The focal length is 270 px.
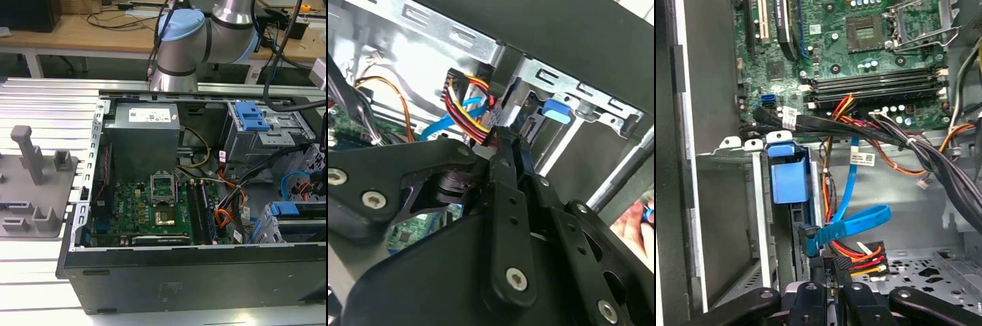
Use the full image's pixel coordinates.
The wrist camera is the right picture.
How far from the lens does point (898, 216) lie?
32.6cm

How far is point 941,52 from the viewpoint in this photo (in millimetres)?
308

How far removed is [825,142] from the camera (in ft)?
0.888

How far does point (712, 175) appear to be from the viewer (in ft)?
0.790

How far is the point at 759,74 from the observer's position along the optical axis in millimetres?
326

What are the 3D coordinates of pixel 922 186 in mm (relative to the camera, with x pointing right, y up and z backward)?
(122, -28, -320)

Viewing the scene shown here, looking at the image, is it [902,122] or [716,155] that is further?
[902,122]

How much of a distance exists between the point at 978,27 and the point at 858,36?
4.89 inches

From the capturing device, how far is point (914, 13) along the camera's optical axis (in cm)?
31.1

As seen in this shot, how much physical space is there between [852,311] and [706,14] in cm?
27.5

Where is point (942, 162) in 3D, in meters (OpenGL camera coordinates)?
(0.105, 0.000, -0.231)

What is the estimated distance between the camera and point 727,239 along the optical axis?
0.845 ft

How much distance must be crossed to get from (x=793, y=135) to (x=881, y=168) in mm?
124

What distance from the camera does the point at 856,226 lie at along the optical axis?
0.143 meters

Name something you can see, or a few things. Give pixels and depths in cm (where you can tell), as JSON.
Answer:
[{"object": "power wire", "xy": [864, 253]}, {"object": "disk", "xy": [785, 178], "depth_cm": 17.8}, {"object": "blue wire", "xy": [858, 220]}]

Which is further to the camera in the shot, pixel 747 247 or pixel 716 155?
pixel 747 247

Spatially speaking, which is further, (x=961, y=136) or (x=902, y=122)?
(x=902, y=122)

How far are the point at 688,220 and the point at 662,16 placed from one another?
5.24 inches
